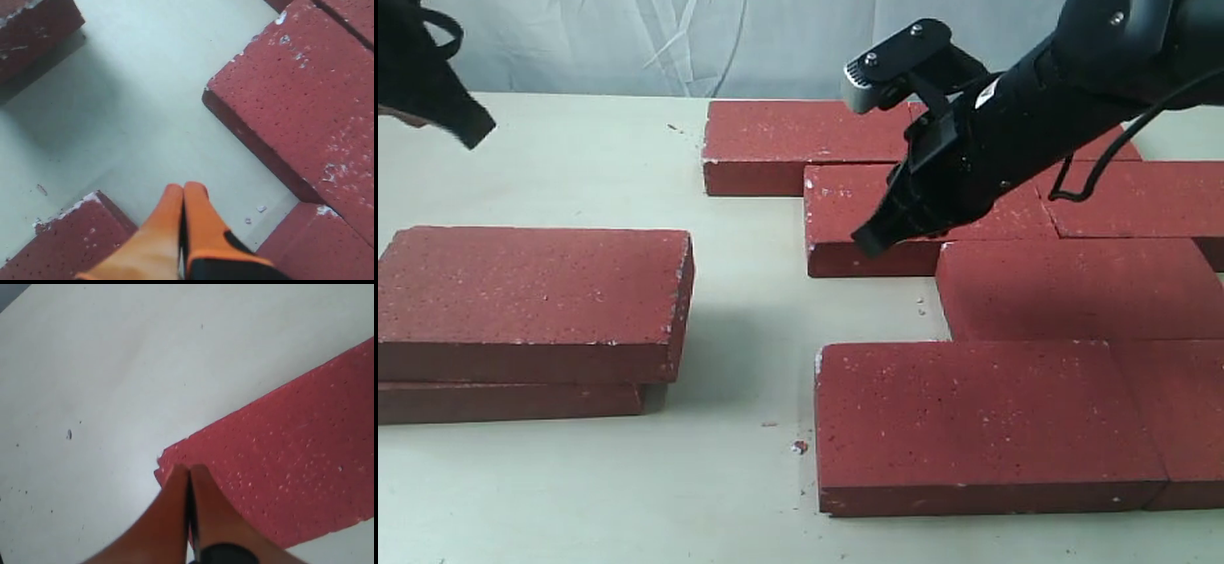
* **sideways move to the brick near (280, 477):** Right: 7.5 centimetres.
